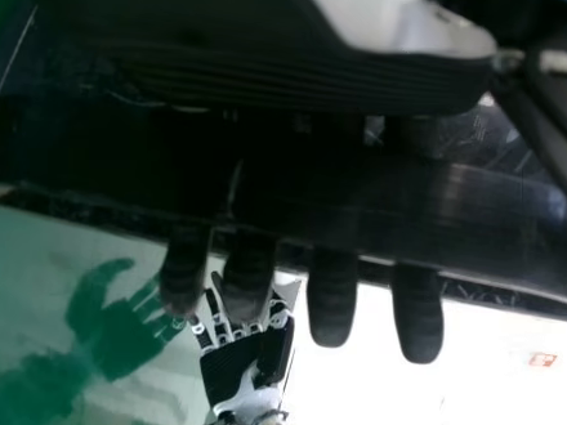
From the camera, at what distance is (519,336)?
0.944 metres

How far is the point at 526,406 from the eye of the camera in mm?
989

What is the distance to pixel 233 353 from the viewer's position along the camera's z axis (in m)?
0.459

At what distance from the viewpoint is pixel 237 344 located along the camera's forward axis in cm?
46.3

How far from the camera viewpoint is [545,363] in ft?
3.124

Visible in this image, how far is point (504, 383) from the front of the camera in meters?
0.987

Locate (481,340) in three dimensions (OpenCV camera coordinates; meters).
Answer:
(0.405, 0.265, 0.966)

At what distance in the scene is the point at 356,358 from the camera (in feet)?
3.254

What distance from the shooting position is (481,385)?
1.001 metres

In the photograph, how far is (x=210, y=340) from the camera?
0.474 m
